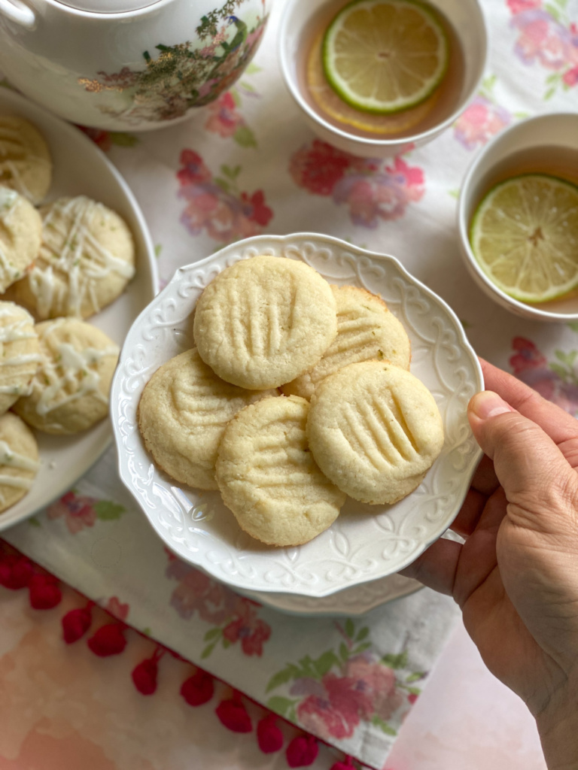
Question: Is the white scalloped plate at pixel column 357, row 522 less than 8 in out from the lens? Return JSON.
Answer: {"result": false}

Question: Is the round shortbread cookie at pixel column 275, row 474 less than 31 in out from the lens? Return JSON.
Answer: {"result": true}

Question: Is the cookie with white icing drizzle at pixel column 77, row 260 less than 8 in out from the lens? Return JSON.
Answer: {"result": false}

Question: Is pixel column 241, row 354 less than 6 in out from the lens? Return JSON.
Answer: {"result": false}

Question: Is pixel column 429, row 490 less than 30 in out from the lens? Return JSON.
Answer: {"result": true}

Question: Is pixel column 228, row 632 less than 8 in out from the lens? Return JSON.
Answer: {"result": false}

